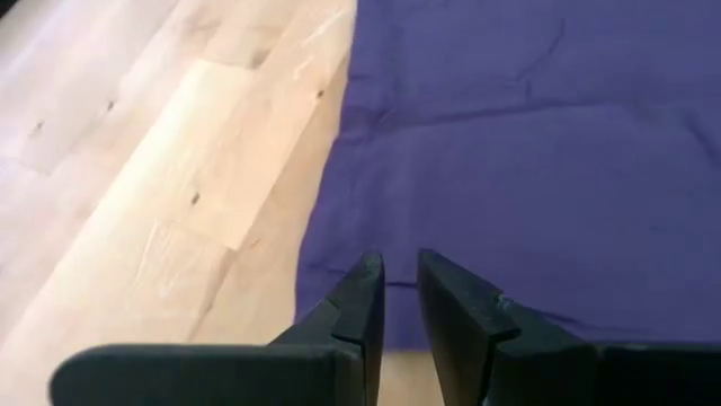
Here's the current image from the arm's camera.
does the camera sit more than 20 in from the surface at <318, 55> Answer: No.
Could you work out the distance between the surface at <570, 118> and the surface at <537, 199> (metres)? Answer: The distance is about 0.044 m.
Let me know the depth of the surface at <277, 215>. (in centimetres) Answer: About 17.6 cm.
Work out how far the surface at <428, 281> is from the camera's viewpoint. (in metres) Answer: Roughly 0.090 m from the viewpoint.
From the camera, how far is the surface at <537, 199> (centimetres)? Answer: Its depth is about 15.6 cm.
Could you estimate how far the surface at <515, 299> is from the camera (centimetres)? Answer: I'd estimate 14.2 cm.
